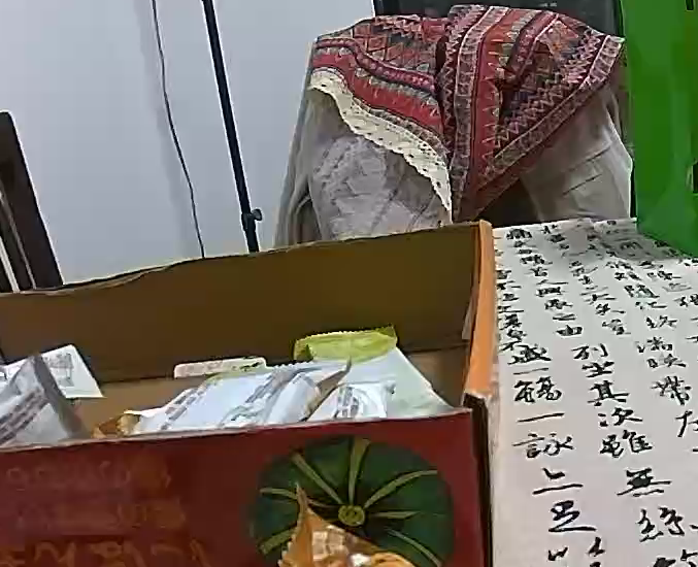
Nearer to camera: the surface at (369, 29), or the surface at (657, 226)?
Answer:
the surface at (657, 226)
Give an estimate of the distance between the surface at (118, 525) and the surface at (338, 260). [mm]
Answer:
approximately 225 mm
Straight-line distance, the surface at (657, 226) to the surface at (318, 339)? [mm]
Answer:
approximately 326 mm
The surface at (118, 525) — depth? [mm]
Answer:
approximately 218 mm
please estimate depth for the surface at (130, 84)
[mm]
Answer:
approximately 1798 mm
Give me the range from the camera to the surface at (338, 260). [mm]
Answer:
approximately 417 mm
